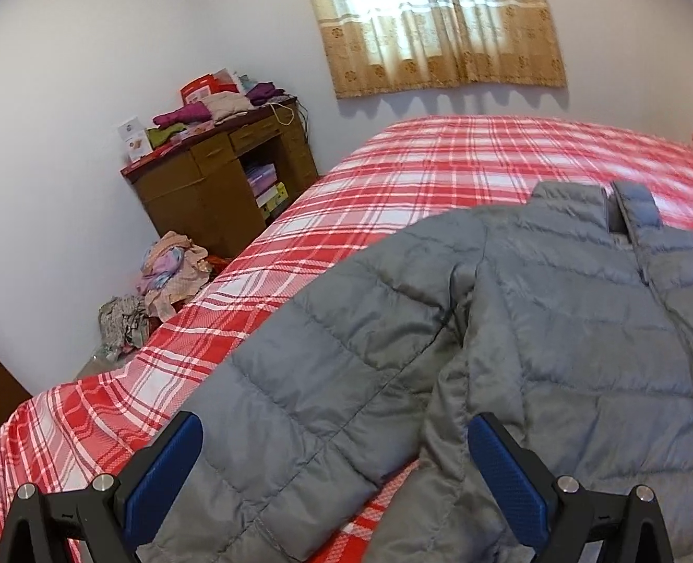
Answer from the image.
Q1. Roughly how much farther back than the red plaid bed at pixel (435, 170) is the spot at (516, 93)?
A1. Something like 940 mm.

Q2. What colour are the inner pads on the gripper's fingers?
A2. Dark blue

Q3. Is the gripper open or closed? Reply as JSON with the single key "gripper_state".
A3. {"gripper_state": "open"}

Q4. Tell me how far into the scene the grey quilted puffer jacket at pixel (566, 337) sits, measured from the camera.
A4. Around 180 mm.

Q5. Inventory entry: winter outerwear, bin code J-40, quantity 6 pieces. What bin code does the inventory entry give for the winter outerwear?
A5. J-40

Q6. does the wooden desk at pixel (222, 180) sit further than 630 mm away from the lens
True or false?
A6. true

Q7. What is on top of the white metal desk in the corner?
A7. The desk is brown and looks wooden, not white metal, and it has cloths and a red item piled on it.

